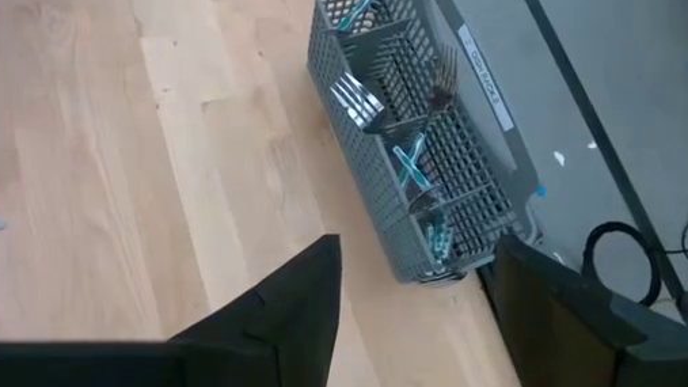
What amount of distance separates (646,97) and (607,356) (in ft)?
6.953

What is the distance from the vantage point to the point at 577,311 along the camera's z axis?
67 mm

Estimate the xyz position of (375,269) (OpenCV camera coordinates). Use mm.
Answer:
(37, 87, 509)

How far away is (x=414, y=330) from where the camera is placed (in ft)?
1.627

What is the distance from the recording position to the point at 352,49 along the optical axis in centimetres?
46.4

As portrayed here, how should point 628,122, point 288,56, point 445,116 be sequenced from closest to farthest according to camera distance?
point 445,116 → point 288,56 → point 628,122

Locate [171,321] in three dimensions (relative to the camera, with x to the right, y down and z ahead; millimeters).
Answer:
(-173, 129, 460)

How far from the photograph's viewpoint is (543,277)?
3.13 inches

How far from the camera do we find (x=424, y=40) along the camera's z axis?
0.435 m

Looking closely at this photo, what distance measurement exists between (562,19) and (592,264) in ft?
3.446

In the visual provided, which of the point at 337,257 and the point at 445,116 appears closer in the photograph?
the point at 337,257

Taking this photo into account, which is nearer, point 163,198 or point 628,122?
point 163,198

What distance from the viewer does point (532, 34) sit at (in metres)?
1.724

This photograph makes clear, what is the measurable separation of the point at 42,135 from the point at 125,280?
0.601 ft

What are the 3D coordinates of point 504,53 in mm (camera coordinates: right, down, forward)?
(634, -553, 1672)

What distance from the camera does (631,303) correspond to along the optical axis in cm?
6.9

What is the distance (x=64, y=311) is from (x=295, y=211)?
244 millimetres

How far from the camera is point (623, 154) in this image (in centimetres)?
162.5

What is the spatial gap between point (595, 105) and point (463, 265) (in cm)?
162.8

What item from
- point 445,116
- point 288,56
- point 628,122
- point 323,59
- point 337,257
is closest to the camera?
point 337,257

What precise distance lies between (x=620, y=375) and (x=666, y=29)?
2.444 m

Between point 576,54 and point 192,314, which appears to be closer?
point 192,314

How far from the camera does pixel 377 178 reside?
1.451ft
